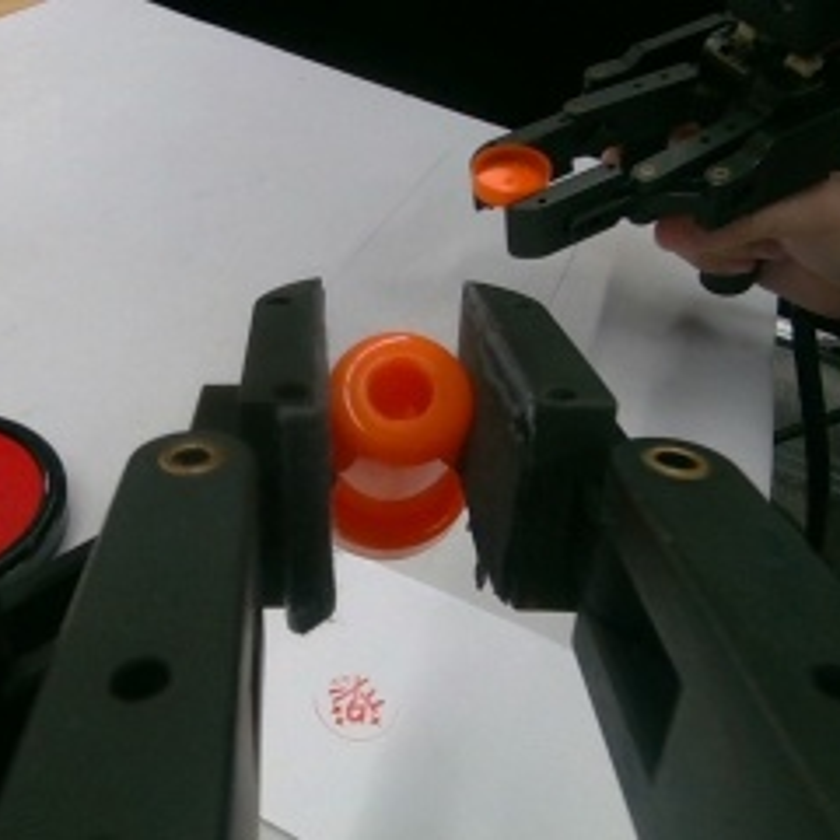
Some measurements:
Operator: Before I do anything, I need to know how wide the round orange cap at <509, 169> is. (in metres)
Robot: 0.027 metres
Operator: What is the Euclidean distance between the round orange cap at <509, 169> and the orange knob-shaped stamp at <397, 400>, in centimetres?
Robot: 19.3 centimetres
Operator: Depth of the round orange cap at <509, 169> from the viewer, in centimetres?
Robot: 26.6 centimetres
